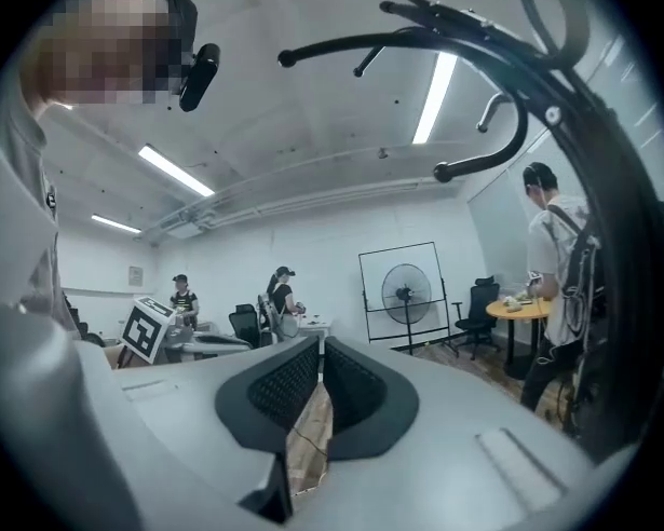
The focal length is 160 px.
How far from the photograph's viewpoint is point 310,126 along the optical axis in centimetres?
204.7

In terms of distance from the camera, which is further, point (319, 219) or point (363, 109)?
point (319, 219)

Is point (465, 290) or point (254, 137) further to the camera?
point (465, 290)

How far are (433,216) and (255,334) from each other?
12.217 feet

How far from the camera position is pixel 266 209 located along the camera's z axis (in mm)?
2579

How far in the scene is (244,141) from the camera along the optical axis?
2012 millimetres

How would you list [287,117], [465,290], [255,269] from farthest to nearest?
[255,269] > [465,290] > [287,117]

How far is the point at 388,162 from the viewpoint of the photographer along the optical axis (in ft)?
8.63

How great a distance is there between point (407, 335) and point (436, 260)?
1183mm

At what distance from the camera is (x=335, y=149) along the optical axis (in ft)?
8.50

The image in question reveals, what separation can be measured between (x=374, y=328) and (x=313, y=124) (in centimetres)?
340.6

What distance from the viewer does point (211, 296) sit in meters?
3.08

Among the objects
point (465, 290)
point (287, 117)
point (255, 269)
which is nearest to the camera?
point (287, 117)

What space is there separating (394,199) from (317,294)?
7.365 ft

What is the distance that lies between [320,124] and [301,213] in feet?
5.25

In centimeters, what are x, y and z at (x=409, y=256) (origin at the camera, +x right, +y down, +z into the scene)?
(117.0, -13.1, 233.7)

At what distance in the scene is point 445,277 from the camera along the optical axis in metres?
2.47

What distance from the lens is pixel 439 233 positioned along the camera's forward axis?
259.1cm

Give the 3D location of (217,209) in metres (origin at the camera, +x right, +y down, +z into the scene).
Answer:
(-2.583, -1.240, 3.101)

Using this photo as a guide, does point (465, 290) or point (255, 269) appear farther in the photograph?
point (255, 269)

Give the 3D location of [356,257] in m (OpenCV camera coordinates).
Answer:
(0.427, -0.138, 2.786)

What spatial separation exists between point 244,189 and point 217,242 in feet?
4.77

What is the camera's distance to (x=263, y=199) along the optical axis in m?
3.03
